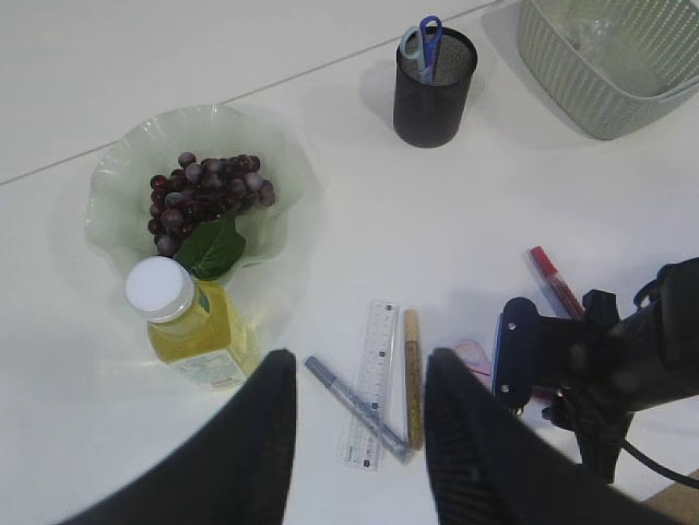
The gap from the gripper tips to the silver glue pen @ (350, 395) is around 0.40 m.
From the end effector fingertips to the ruler @ (371, 383) it is 0.41 m.
